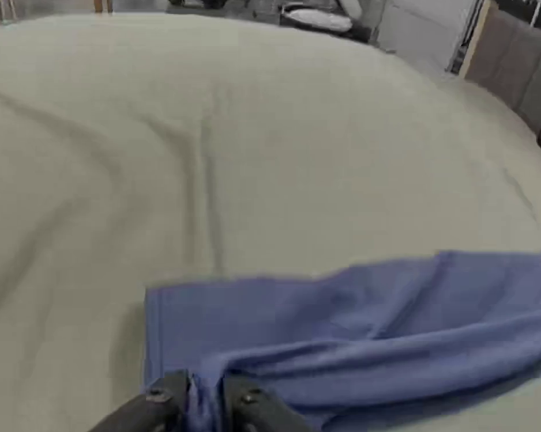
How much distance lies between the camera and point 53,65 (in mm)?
448

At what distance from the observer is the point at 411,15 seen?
2627 millimetres

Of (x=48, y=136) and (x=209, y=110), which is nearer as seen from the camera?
(x=48, y=136)

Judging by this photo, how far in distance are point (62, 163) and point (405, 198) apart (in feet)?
1.228

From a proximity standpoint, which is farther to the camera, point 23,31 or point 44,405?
point 23,31

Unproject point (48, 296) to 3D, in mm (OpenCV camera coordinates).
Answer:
(-146, 54, 178)

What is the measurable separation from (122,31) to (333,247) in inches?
28.26

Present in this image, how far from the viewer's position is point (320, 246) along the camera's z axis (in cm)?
27.7

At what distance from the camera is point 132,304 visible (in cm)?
19.3

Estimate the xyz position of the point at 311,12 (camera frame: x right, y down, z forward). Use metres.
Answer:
(0.380, -1.562, 2.242)

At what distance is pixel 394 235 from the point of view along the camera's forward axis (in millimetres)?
317

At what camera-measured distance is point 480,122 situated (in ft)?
2.457

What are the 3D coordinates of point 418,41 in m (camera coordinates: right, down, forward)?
(1.454, -1.615, 2.659)

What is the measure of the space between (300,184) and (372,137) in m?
0.199

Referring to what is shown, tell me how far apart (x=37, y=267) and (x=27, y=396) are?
0.311 ft

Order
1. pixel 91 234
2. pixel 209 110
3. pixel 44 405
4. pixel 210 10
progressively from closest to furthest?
pixel 44 405
pixel 91 234
pixel 209 110
pixel 210 10

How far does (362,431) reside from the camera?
6.21 inches

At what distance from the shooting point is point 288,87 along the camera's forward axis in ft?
1.740

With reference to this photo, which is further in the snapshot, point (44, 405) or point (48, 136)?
point (48, 136)

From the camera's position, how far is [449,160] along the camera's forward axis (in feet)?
1.621

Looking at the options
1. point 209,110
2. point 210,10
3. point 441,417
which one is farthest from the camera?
point 210,10

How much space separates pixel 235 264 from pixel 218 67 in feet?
1.410

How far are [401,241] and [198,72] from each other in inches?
16.01
